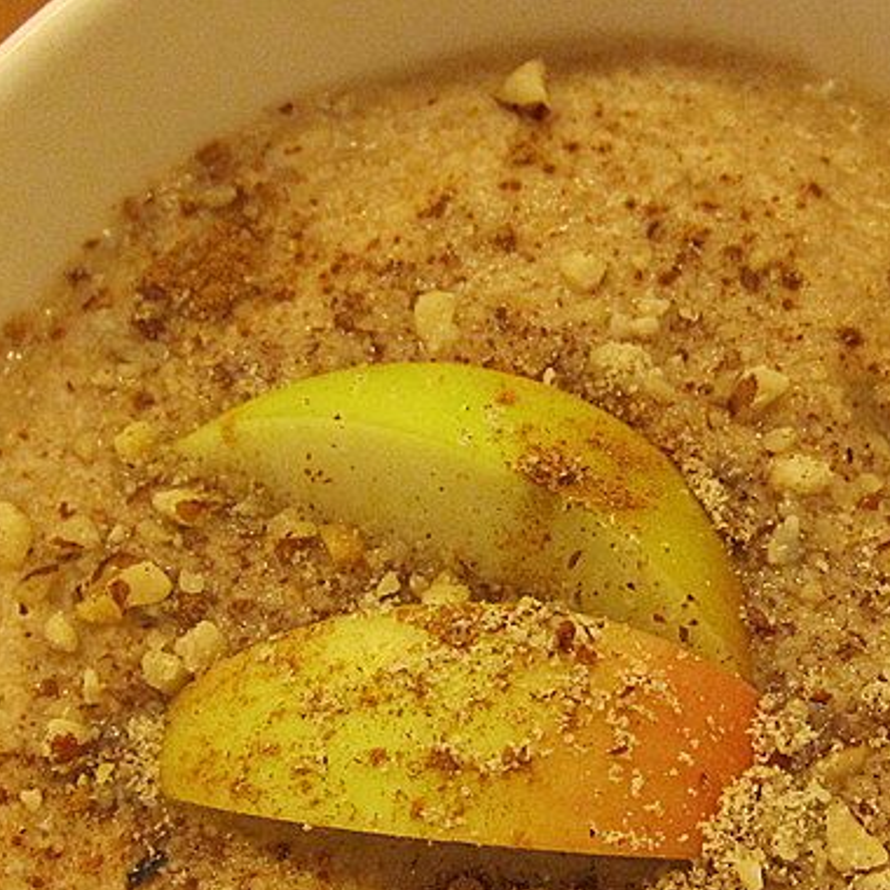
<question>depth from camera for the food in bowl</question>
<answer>21.1 cm</answer>
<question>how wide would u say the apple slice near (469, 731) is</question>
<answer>2.3 cm</answer>
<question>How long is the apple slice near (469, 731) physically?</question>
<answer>5.6 cm</answer>
